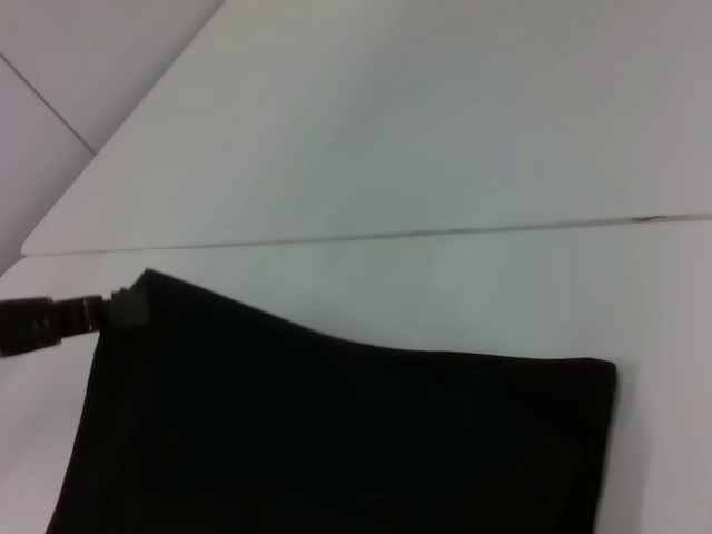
Question: Of the two, the spot at [108, 224] and the black shirt at [334, 444], which is closest to the camera?
Answer: The black shirt at [334, 444]

Question: Of the two, the spot at [214, 455] and the spot at [545, 124], which is closest to the camera?
Answer: The spot at [214, 455]

Question: Of the two, the spot at [575, 267] and the spot at [78, 46], which is closest to the camera?
Answer: The spot at [575, 267]

Question: What is the depth value of the spot at [554, 203]?
Answer: About 39.7 centimeters

Question: depth of the spot at [526, 158]
Answer: About 43.7 centimeters

Question: What is the Euclidean distance between the black shirt at [334, 444] and the spot at [526, 158]?
Answer: About 22.0 centimeters

Question: Kindly provide the distance between the spot at [108, 224] and the spot at [78, 46].
Answer: About 32.0 centimeters

